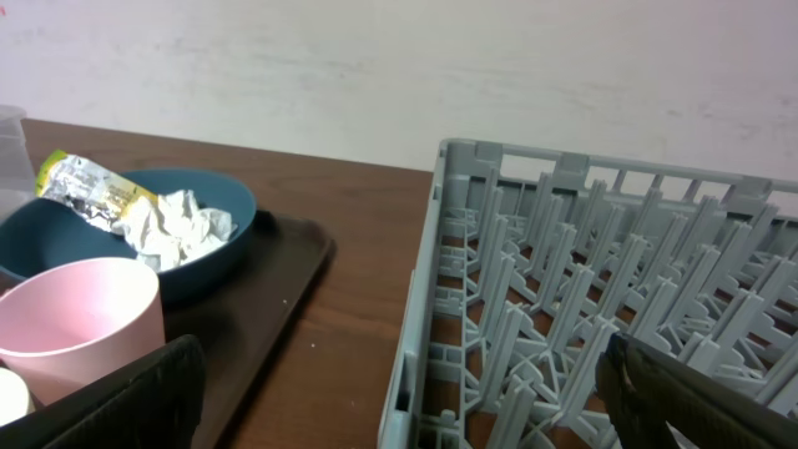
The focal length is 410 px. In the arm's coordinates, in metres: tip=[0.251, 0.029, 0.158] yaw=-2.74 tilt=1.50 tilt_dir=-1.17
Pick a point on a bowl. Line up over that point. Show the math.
Bowl: at (48, 237)
Where the gripper would land: below the image
Gap right in the image ≈ -0.306 m
Gap up in the image ≈ 0.237 m
Image right, in the arm's axes = (cos(yaw), sin(yaw)) = (cos(-2.74), sin(-2.74)) = (-0.920, -0.391)
Image up, in the arm's axes = (-sin(yaw), cos(yaw)) = (0.391, -0.920)
Move = gap right × image right + gap up × image up = -0.306 × (-0.920, -0.391) + 0.237 × (0.391, -0.920) = (0.374, -0.098) m
New position = tip + move = (0.251, 0.029) + (0.374, -0.098) = (0.625, -0.069) m
Distance to move = √(0.374² + (-0.098)²) = 0.387 m
Lined up before the move (within 0.02 m)? 0.387 ≥ 0.02, so no
